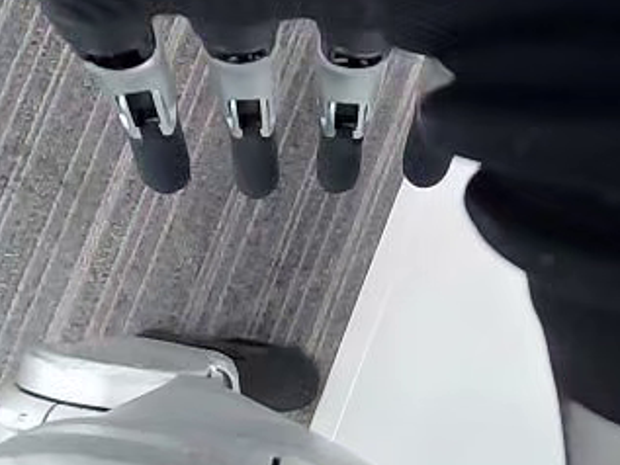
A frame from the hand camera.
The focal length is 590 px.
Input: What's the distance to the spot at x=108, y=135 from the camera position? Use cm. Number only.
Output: 54.1
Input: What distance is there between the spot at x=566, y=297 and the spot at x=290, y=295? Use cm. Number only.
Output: 51.2
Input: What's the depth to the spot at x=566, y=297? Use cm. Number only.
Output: 6.1
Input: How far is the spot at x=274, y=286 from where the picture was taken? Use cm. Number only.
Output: 56.6
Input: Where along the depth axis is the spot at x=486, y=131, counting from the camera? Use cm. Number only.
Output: 5.8
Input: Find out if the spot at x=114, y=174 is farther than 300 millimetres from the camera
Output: yes
